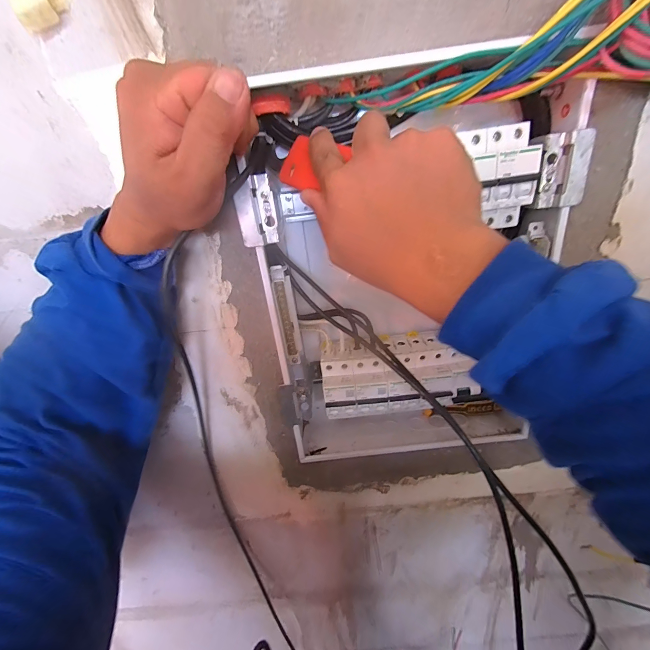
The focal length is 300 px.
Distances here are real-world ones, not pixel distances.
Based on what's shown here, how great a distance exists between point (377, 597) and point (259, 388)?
1.502 feet

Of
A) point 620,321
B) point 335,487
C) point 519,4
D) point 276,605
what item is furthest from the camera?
point 276,605

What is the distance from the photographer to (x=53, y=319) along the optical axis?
22.4 cm

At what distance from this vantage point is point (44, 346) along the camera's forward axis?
0.23 metres

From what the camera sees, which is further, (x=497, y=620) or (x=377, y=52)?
(x=497, y=620)

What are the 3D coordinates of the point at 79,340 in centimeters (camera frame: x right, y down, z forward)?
(-18.7, 1.2, 23.0)

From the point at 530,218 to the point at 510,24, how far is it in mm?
157

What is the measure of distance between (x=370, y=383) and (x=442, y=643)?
58.9 centimetres

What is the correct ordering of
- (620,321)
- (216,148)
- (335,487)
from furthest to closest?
(335,487)
(216,148)
(620,321)

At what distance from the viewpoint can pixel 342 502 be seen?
424 millimetres

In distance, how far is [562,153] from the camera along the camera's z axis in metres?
0.26

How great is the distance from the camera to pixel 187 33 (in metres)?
0.22

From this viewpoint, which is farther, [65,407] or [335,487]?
[335,487]

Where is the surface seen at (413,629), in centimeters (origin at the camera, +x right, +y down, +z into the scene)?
(16.3, 55.9, 55.4)

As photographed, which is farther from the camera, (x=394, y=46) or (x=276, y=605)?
(x=276, y=605)

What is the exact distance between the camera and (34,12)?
0.20 m

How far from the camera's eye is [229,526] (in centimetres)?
44.2

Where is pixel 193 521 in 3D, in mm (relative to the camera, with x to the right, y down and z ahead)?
(-191, 286, 440)

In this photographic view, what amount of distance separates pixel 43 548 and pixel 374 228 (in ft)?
1.03

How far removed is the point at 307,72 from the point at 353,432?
1.286ft

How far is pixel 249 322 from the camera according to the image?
0.31m

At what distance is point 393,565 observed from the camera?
483mm

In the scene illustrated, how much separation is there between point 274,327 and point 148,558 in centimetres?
44.9
